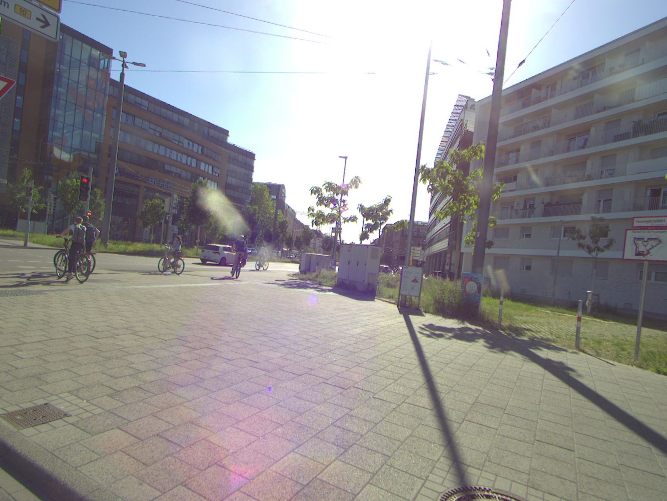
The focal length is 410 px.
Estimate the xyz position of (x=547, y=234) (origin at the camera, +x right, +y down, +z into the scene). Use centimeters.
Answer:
(2008, -143, 3978)

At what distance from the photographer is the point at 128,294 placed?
31.2 ft

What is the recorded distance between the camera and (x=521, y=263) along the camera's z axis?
42.8 meters

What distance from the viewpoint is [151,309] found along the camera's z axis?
771 cm

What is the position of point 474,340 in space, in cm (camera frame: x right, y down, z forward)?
(275, 169, 815)

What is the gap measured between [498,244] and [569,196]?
8.42 m

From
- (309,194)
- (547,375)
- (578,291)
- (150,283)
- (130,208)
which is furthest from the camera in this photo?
(130,208)

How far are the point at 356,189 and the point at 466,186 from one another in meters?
10.8

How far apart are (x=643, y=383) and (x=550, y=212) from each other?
120ft

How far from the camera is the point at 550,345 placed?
28.6 feet

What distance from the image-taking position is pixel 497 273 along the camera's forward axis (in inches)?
1790

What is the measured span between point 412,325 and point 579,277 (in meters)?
33.9

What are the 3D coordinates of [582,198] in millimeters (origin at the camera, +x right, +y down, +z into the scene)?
(21286, -4296, 36415)

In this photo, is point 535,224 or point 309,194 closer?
point 309,194

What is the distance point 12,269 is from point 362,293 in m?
12.0

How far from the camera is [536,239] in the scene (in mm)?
40776

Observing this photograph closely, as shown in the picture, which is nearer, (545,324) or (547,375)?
(547,375)

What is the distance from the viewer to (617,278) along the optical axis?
111 feet

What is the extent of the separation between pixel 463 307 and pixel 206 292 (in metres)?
7.23

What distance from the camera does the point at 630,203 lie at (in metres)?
33.2

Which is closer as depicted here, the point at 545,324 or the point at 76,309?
the point at 76,309

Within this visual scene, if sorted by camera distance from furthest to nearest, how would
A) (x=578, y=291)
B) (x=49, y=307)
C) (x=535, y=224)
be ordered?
(x=535, y=224), (x=578, y=291), (x=49, y=307)

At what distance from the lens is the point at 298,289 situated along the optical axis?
15.5 metres
